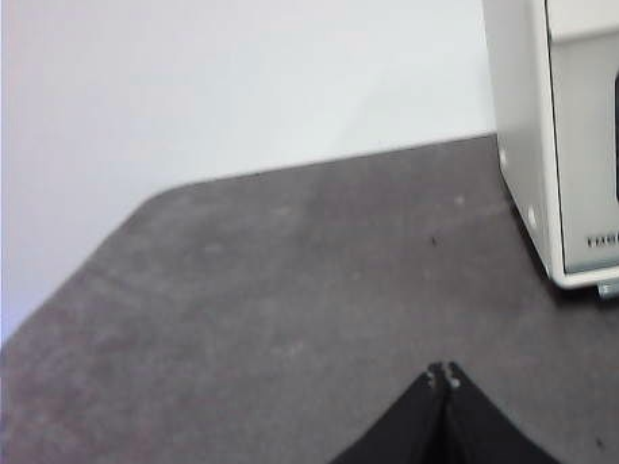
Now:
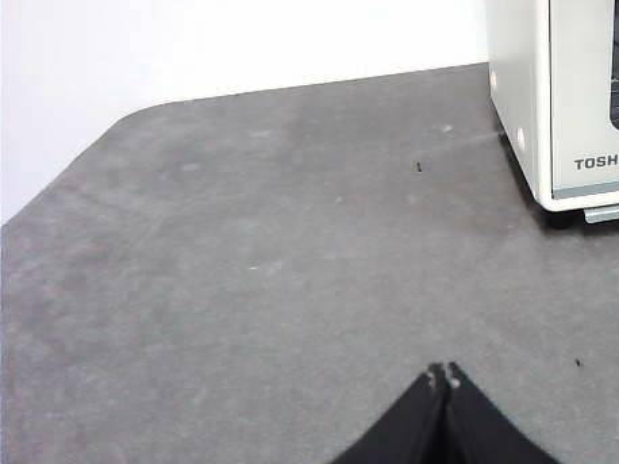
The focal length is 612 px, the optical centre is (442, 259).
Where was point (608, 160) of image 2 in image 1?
[618, 236]
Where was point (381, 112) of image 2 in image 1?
[396, 187]
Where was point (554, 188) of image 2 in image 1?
[567, 264]
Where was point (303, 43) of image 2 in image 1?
[319, 123]
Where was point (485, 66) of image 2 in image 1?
[494, 139]
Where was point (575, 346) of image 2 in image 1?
[595, 426]
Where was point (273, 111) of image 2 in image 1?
[292, 188]
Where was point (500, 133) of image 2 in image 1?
[512, 205]
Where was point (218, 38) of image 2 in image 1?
[239, 121]
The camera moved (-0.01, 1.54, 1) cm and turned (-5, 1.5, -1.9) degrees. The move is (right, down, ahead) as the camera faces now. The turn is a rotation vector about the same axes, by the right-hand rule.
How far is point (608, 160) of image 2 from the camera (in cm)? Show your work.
Match in image 1: (618, 236)
Lens distortion: small
Without the rotation = (618, 236) rotated by (5, -1.5, 1.9) degrees = (603, 188)
Disparity in y = 188 - 160 = 28 px
Pixels from centre = 188 - 259 = -71 px
Depth = (focal length * move down - pixels from centre * move ahead) / disparity = (612 * 1.54 - (-71) * 1) / 28 = (942.48 - (-71)) / 28 = 1013.48 / 28 = 36.2 cm
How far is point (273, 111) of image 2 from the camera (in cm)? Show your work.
Match in image 1: (292, 188)
Lens distortion: small
Without the rotation = (292, 188) rotated by (5, -1.5, 1.9) degrees = (276, 127)
Disparity in y = 127 - 111 = 16 px
Pixels from centre = 127 - 259 = -132 px
Depth = (focal length * move down - pixels from centre * move ahead) / disparity = (612 * 1.54 - (-132) * 1) / 16 = (942.48 - (-132)) / 16 = 1074.48 / 16 = 67.2 cm
